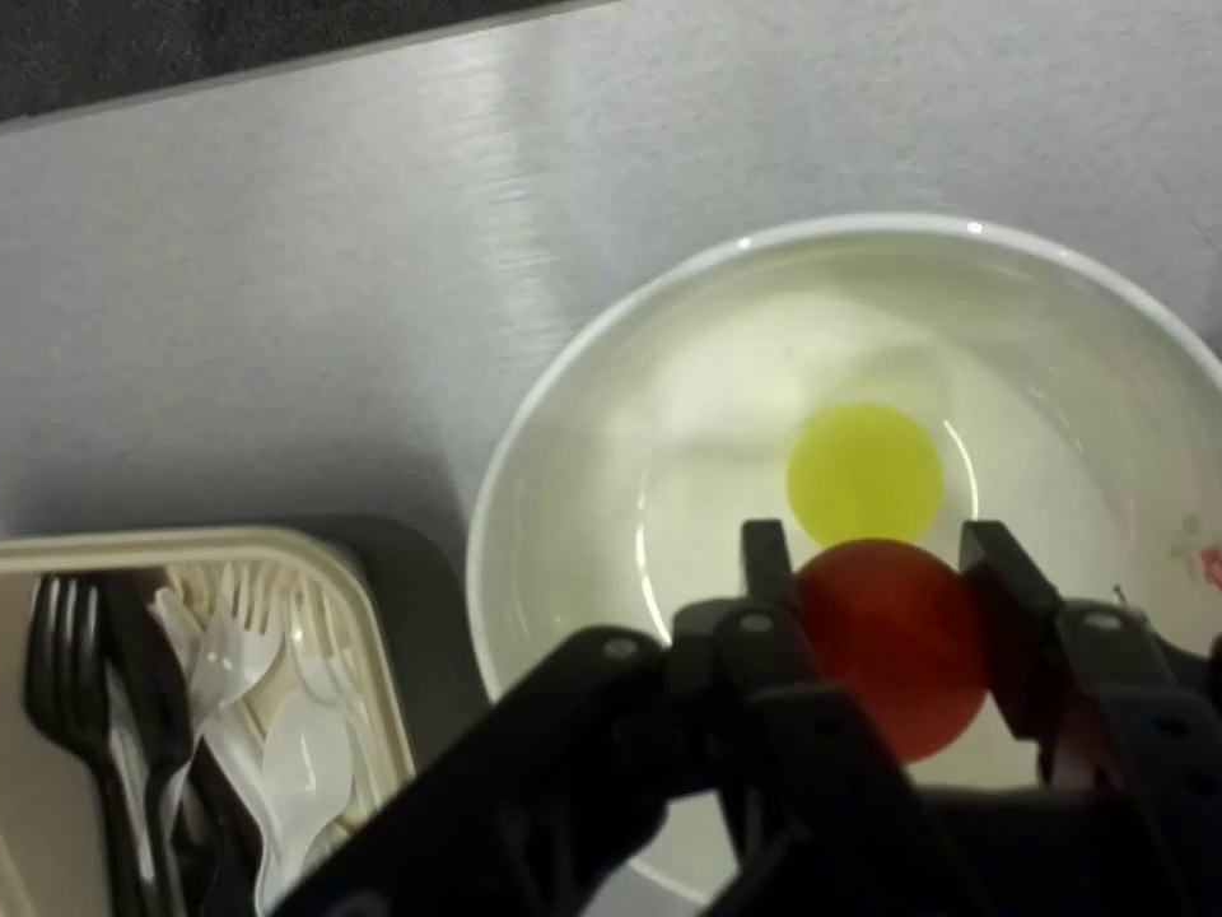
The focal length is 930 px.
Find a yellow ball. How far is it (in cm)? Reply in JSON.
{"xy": [859, 464], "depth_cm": 24.1}
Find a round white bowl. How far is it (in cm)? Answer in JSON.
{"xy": [558, 510], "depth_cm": 24.7}
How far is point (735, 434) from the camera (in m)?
0.265
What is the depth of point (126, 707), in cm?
31.0
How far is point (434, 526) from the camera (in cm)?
29.9
